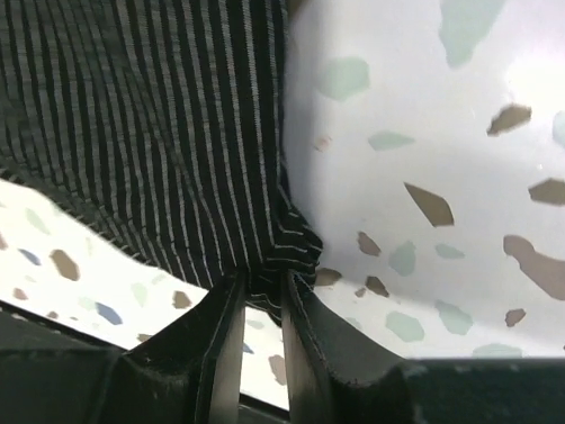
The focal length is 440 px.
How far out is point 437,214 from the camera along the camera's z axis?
0.431 ft

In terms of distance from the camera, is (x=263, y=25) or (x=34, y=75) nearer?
(x=263, y=25)

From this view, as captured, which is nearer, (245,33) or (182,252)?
(245,33)

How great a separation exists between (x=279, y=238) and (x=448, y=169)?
2.19 inches

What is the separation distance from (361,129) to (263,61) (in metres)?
0.032

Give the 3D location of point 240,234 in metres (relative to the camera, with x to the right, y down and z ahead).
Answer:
(-0.014, 0.008, 0.148)

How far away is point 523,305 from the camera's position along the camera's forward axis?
5.52 inches

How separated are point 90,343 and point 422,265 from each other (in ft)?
0.604

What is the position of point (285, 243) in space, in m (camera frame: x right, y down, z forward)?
(0.001, 0.010, 0.146)

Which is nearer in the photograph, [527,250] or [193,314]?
[193,314]

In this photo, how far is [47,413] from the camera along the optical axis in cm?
3.0

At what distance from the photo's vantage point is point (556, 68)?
4.04 inches

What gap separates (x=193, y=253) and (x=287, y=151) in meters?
0.054

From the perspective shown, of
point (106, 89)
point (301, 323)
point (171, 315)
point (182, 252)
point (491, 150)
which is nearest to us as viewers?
point (301, 323)

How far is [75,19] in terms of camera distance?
12.8 centimetres

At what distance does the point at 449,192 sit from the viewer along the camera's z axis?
0.416 feet

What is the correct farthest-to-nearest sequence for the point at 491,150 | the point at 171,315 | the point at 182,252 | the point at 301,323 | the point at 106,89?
1. the point at 171,315
2. the point at 182,252
3. the point at 106,89
4. the point at 491,150
5. the point at 301,323

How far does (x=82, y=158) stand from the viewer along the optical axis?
0.497 feet

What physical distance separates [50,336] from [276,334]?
142mm

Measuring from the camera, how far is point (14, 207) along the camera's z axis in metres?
0.189

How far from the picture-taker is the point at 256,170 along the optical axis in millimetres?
135

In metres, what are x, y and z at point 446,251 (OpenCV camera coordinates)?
(0.050, 0.012, 0.138)

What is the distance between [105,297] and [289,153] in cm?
12.7
